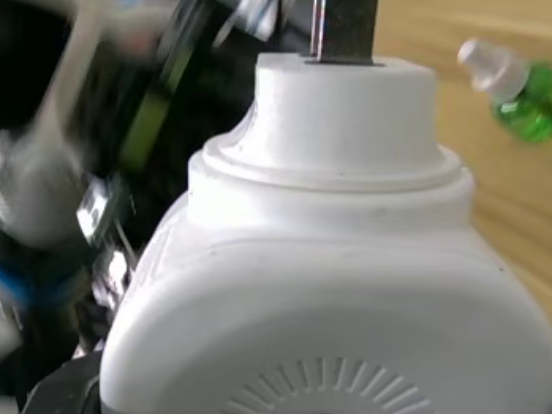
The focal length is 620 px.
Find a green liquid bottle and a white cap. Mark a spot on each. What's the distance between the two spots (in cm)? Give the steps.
Green liquid bottle: at (533, 100), depth ≈ 36.4 cm
White cap: at (499, 68), depth ≈ 35.5 cm
Offset in the image plane ≈ 2.9 cm
Depth offset = 36.4 − 35.5 = 0.9 cm
Straight-line distance = √(offset in the image plane² + depth offset²) = √(2.9² + 0.9²) = 3.0 cm
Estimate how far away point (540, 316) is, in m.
0.071
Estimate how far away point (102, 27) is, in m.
0.167
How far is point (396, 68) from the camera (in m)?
0.068
